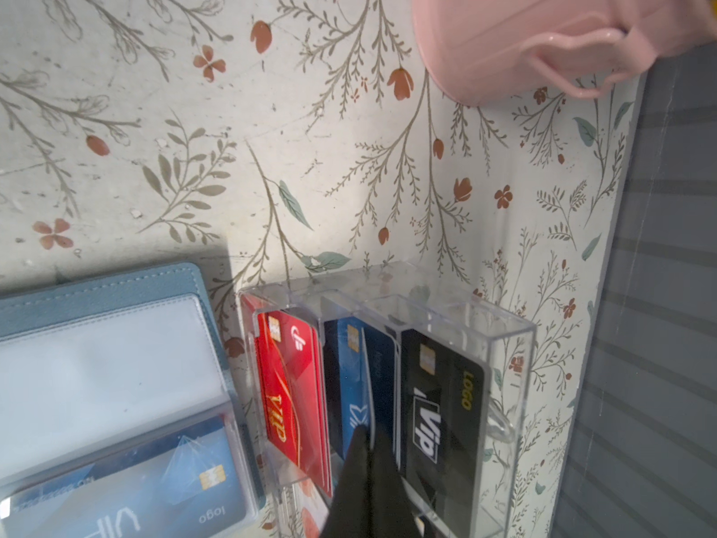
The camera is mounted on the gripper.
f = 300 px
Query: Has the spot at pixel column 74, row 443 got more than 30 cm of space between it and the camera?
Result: no
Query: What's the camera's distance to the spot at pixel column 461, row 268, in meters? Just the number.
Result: 0.221
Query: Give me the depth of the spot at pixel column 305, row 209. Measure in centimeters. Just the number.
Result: 16.6
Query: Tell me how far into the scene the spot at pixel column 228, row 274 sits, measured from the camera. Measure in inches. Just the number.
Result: 6.3
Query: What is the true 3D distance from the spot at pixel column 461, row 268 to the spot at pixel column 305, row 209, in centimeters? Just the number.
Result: 12.2
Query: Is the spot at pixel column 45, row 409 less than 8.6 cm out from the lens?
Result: no
